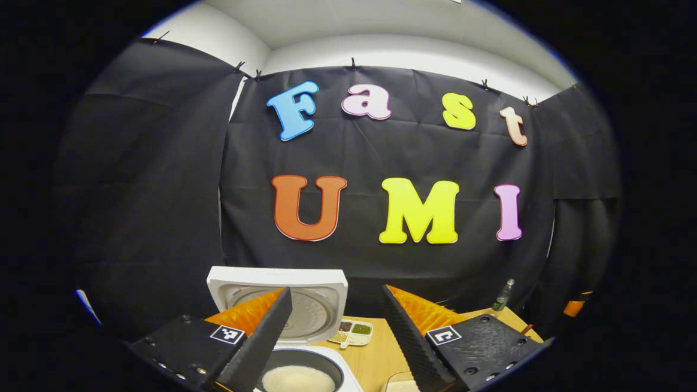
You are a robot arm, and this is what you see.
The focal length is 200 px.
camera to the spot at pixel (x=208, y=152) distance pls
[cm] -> The depth is 62.2 cm.
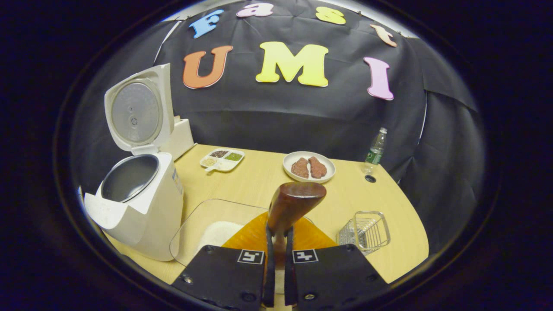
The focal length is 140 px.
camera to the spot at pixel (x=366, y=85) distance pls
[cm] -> The depth is 52.2 cm.
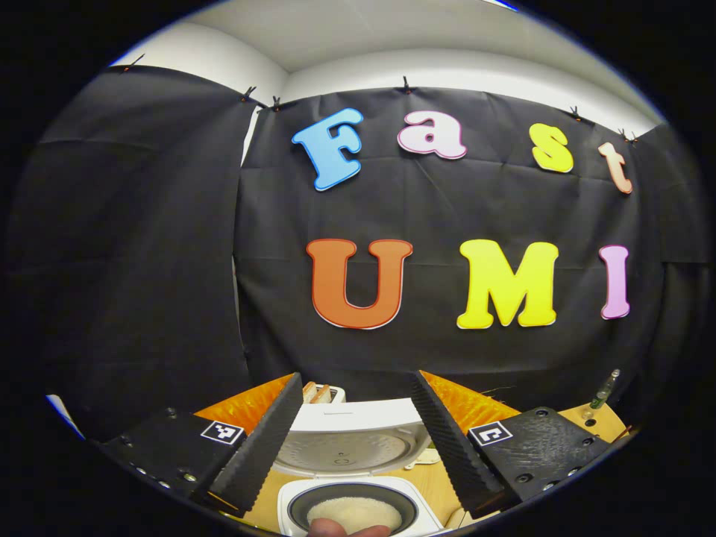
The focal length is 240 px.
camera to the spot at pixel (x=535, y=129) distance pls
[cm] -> The depth is 50.0 cm.
